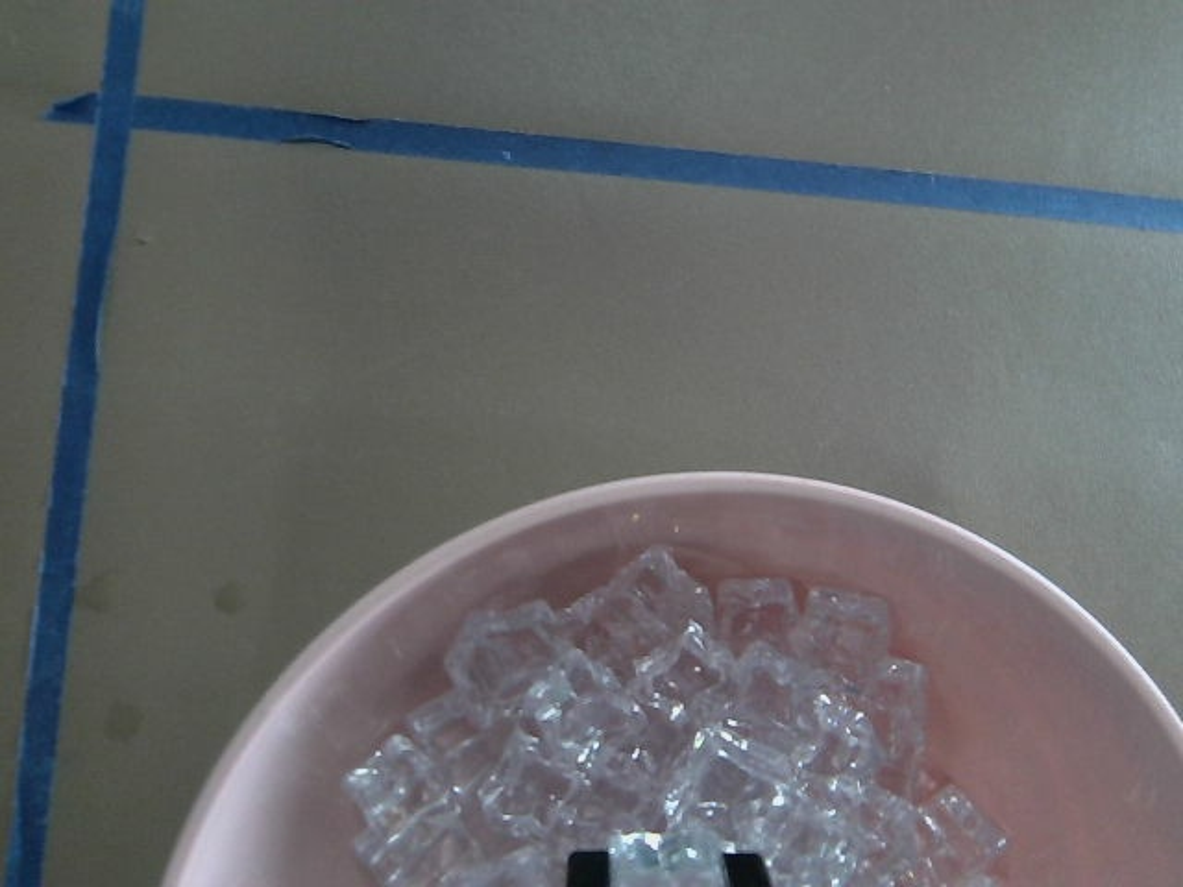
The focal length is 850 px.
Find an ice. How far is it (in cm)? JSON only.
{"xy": [758, 608], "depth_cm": 21.2}
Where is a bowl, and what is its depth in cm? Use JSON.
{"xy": [1058, 734], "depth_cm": 18.3}
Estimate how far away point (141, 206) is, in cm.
24.8
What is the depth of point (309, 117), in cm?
25.2
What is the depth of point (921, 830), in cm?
21.2
